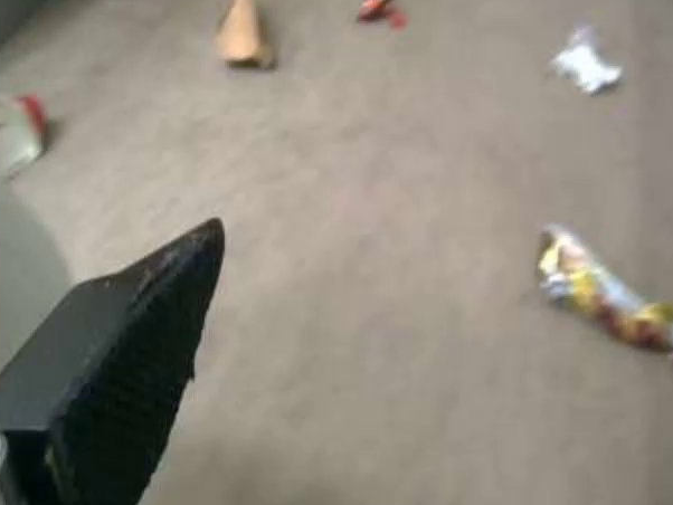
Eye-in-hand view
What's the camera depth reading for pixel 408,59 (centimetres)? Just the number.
92.5
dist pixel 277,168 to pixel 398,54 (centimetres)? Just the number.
28.3
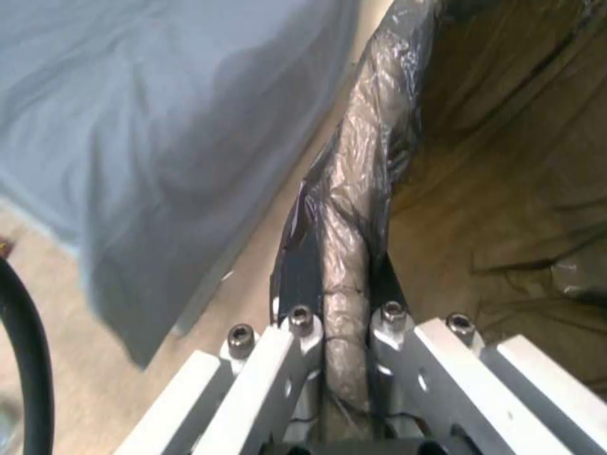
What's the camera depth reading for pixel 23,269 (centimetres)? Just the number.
67.8
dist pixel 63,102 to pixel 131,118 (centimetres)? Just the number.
11.2
